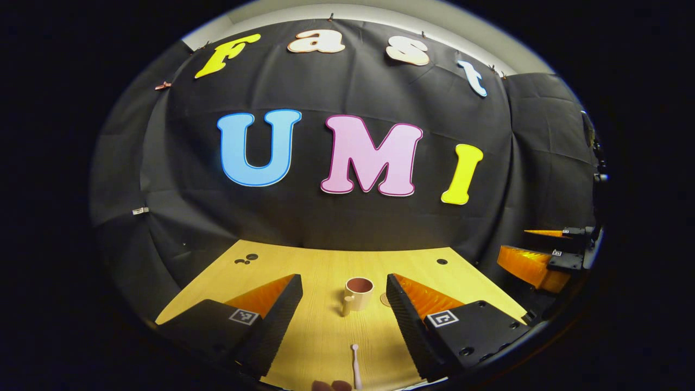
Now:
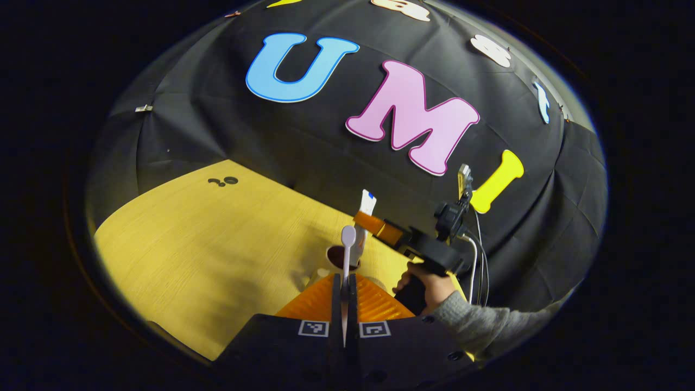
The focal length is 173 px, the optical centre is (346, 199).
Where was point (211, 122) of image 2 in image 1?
[210, 213]
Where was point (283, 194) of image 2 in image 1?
[298, 253]
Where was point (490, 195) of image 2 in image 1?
[462, 187]
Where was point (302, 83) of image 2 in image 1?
[272, 164]
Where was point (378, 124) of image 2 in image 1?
[345, 178]
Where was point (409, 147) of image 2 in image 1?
[376, 185]
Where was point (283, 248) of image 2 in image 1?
[319, 294]
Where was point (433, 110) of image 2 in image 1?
[381, 146]
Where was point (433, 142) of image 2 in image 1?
[393, 172]
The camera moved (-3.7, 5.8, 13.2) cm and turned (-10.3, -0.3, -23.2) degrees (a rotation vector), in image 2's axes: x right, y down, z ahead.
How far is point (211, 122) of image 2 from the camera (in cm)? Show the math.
In image 1: (210, 213)
Lens distortion: too large to triangulate
Estimated depth ≈ 45.2 cm
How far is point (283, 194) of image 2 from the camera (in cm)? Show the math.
In image 1: (298, 253)
Lens distortion: too large to triangulate
Estimated depth ≈ 61.0 cm
